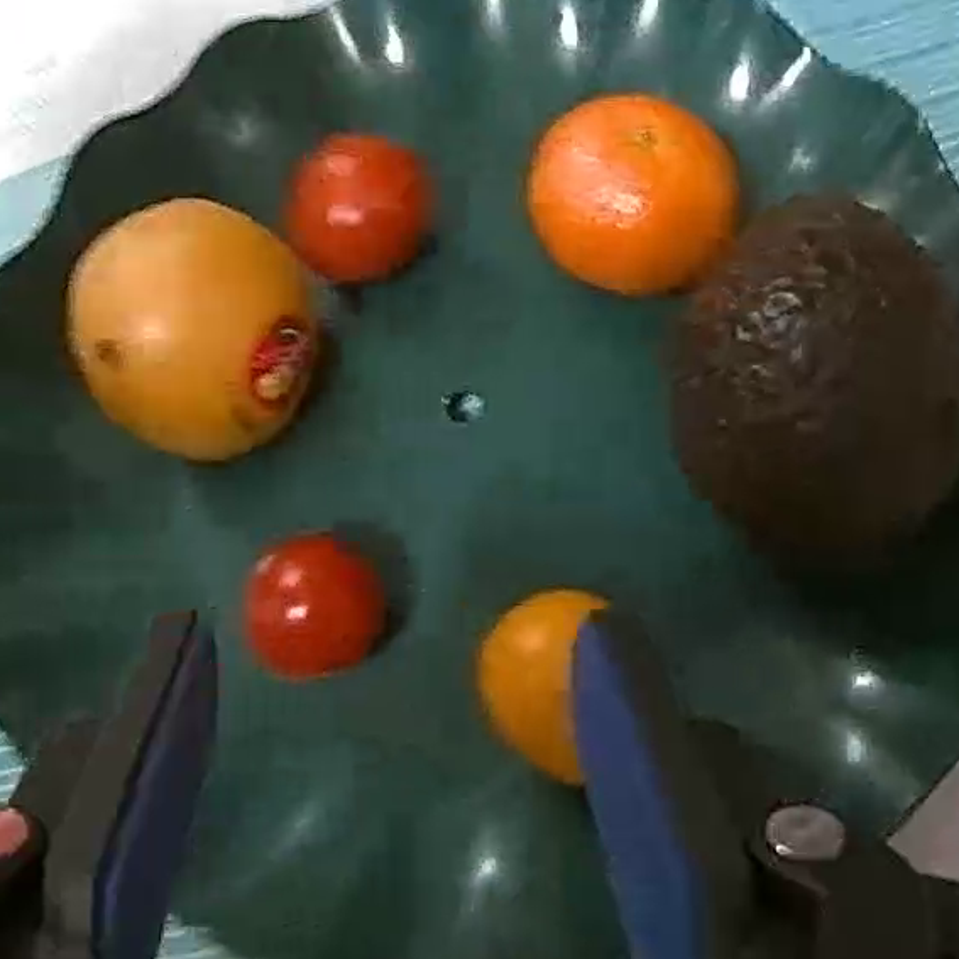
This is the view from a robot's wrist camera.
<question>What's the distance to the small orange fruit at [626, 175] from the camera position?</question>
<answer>Roughly 20.5 cm from the viewpoint.</answer>
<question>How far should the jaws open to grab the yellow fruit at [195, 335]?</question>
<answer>Somewhere near 5.5 cm.</answer>
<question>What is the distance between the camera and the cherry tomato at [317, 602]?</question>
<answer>I'd estimate 18.9 cm.</answer>
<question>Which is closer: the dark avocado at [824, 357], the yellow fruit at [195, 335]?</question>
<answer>The closer one is the dark avocado.</answer>
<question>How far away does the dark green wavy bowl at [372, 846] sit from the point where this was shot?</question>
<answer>The dark green wavy bowl at [372, 846] sits about 18.0 cm away.</answer>
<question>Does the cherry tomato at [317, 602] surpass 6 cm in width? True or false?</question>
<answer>false</answer>
